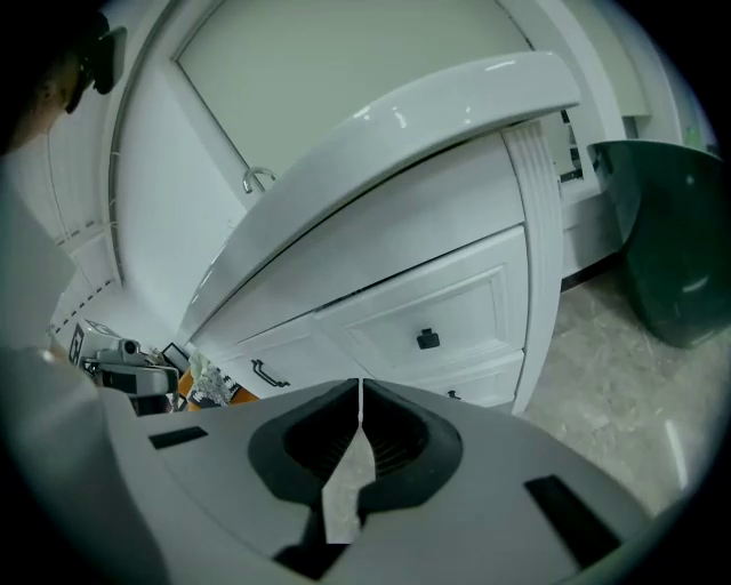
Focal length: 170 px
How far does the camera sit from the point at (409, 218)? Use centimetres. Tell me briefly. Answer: The camera sees the point at (409, 218) at a depth of 15.5 centimetres.
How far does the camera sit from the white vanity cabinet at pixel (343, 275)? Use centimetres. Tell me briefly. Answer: The camera sees the white vanity cabinet at pixel (343, 275) at a depth of 20.5 centimetres.
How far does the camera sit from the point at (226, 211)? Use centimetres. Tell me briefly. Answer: The camera sees the point at (226, 211) at a depth of 63.4 centimetres.
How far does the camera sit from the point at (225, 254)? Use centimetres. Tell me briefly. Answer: The camera sees the point at (225, 254) at a depth of 16.8 centimetres.
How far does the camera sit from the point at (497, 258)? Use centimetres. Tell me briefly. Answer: The camera sees the point at (497, 258) at a depth of 15.8 centimetres.
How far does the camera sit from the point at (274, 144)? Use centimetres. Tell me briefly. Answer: The camera sees the point at (274, 144) at a depth of 60.6 centimetres.
